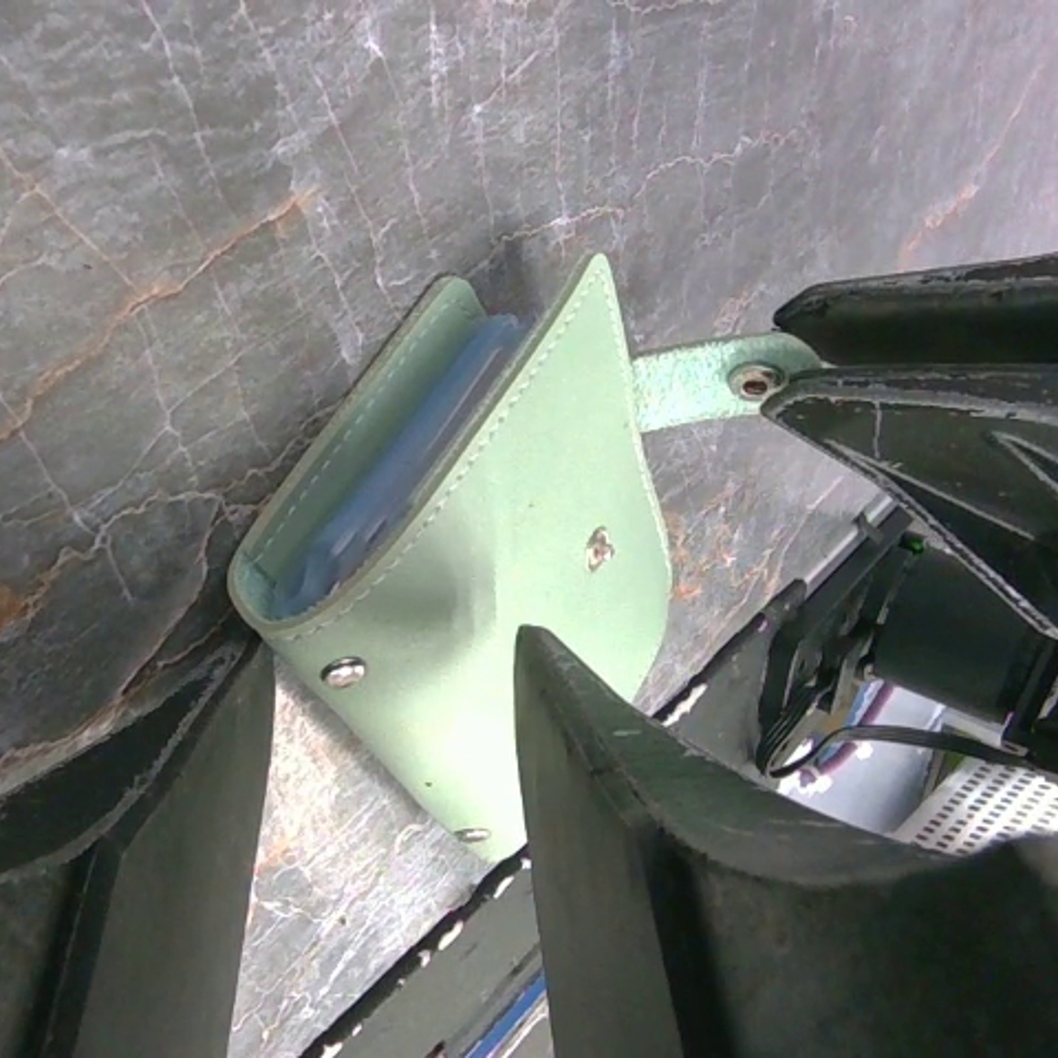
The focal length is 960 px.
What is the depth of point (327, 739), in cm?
17.4
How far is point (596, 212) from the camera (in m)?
0.181
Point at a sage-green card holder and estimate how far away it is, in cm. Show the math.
Location: (530, 545)
Edge pixels: (353, 730), (630, 359)
Size in the image = √((630 − 353)² + (730 − 359)²) = 463 px
Actual size ≈ 8.1 cm
Distance = focal length × actual size ÷ size in the image = 960 × 8.1 ÷ 463 = 16.8 cm
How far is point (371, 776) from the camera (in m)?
0.188
